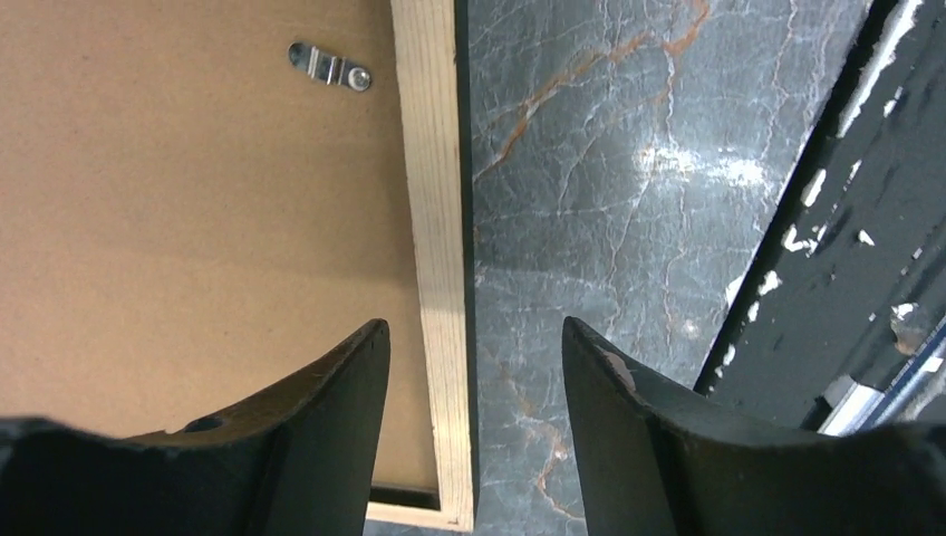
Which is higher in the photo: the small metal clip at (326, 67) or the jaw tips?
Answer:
the small metal clip at (326, 67)
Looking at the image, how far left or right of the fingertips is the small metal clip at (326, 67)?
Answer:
0.039m left
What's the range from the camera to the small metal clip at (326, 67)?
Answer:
0.129m
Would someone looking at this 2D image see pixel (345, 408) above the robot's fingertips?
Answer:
no
